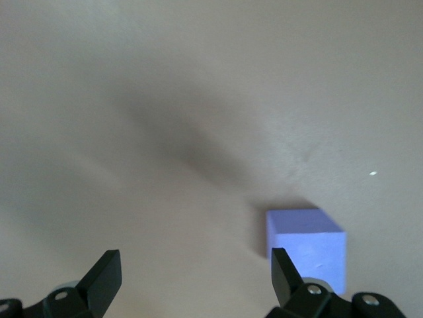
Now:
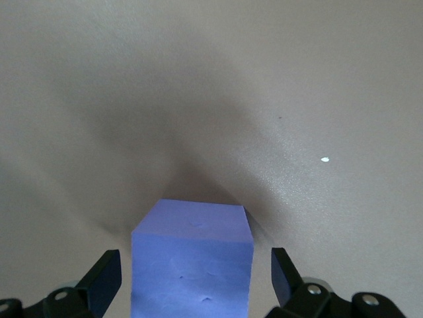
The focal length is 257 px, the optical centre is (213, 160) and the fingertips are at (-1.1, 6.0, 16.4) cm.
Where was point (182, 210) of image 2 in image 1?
[289, 217]
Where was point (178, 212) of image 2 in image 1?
[288, 219]
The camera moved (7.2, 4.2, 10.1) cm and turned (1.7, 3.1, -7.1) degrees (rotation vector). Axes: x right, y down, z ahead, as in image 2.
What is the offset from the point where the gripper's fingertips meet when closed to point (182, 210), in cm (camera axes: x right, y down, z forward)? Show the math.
Match in image 1: (289, 217)
Lens distortion: small
Corrected for the turn = (289, 217) rotated by (-1.7, -3.1, 7.1) degrees = (267, 232)
Disparity in x = 267 - 182 = 85 px
Pixels from centre = 267 - 213 = 54 px
Depth = (focal length · move right - pixels from centre · move ahead) / disparity = (257 · 7.2 - 54 · 10.1) / 85 = (1850.4 - 545.4) / 85 = 1305 / 85 = 15.4 cm
Right of the camera = (x - centre x) · depth / focal length = (182 - 213) · 15.4 / 257 = -1.9 cm
Down from the camera = (y - centre y) · depth / focal length = (210 - 160) · 15.4 / 257 = 3.0 cm
From the fingertips = (right, down, depth) - fingertips = (-1.9, 3.0, 15.4) - (-1.1, 6.0, 16.4) = (-0.8, -3.0, -1.0) cm
Would the fingertips close on that exact spot? no
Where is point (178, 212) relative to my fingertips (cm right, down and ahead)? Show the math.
Match in image 1: (288, 219)
Lens distortion: small
Corrected for the turn = (288, 219) rotated by (-1.7, -3.1, 7.1) degrees = (265, 234)
Disparity in x = 265 - 178 = 87 px
Pixels from centre = 265 - 213 = 52 px
Depth = (focal length · move right - pixels from centre · move ahead) / disparity = (257 · 7.2 - 52 · 10.1) / 87 = (1850.4 - 525.2) / 87 = 1325.2 / 87 = 15.2 cm
Right of the camera = (x - centre x) · depth / focal length = (178 - 213) · 15.2 / 257 = -2.1 cm
Down from the camera = (y - centre y) · depth / focal length = (212 - 160) · 15.2 / 257 = 3.1 cm
From the fingertips = (right, down, depth) - fingertips = (-2.1, 3.1, 15.2) - (-1.1, 6.0, 16.4) = (-1.0, -2.9, -1.2) cm
Would the fingertips close on that exact spot? no
